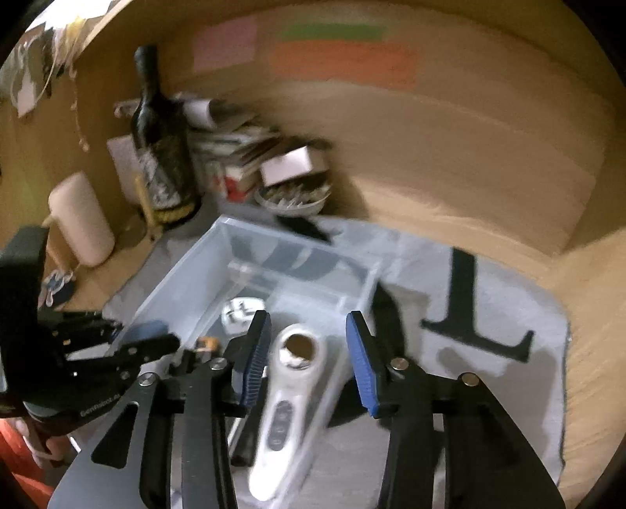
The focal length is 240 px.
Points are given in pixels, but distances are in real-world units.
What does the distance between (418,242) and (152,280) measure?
359 millimetres

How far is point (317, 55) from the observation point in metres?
0.239

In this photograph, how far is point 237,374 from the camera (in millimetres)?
73

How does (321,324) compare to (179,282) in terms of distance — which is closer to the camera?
(179,282)

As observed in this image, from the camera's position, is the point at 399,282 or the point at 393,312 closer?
the point at 393,312

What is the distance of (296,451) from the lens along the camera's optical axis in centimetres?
13.8

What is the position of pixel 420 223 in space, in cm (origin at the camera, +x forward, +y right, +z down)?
(34.1, 17.7, -5.6)

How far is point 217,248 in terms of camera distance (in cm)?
23.3

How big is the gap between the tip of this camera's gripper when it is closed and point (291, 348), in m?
0.057

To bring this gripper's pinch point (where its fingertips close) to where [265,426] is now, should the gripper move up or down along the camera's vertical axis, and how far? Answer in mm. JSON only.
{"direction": "down", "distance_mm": 85}

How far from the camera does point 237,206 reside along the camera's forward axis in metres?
0.321

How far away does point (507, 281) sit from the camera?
24.3 centimetres

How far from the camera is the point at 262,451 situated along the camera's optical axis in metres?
0.131

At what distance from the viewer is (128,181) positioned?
1.095 ft

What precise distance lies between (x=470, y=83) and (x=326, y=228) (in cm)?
27.9

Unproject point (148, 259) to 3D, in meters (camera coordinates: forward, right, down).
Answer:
(0.283, -0.218, -0.001)

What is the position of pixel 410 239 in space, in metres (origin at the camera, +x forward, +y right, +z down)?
(0.312, 0.144, -0.028)

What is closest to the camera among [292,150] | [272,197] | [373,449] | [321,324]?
[373,449]

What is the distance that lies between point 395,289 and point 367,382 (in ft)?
0.659

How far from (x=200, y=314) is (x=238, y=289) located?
0.168ft

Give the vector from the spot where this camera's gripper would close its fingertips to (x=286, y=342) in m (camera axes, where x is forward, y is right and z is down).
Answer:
(0.049, -0.016, 0.027)

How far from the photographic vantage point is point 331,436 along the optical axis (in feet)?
0.509

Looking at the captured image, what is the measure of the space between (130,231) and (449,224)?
0.541 metres

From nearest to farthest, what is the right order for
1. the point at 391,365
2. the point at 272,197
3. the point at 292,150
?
the point at 391,365 < the point at 292,150 < the point at 272,197

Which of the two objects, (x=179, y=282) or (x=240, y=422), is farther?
(x=179, y=282)

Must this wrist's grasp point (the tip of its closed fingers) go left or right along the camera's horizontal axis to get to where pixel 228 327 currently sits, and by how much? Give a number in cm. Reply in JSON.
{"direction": "left", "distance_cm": 6.7}

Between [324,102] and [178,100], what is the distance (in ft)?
0.642
